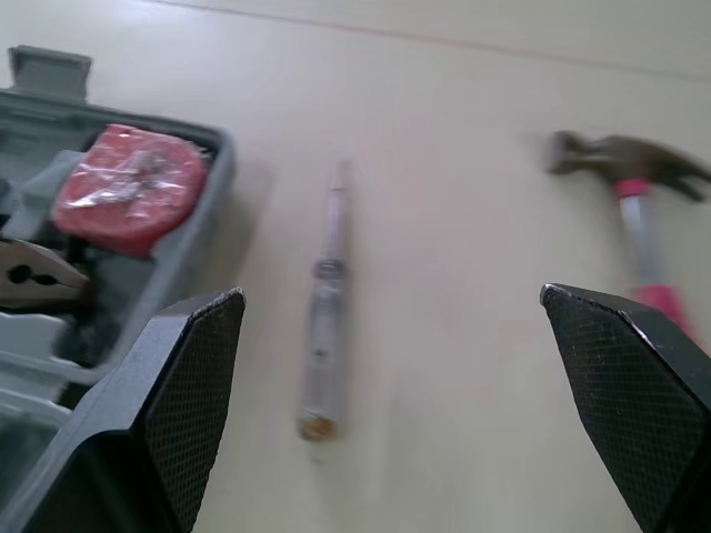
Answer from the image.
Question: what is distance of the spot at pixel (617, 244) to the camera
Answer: 18.8 centimetres

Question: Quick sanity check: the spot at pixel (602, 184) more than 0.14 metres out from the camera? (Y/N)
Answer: Y

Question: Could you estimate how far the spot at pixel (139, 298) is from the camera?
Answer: 17.1 centimetres

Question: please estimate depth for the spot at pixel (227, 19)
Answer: 26.6 centimetres

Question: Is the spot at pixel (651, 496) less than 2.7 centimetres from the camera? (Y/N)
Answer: N

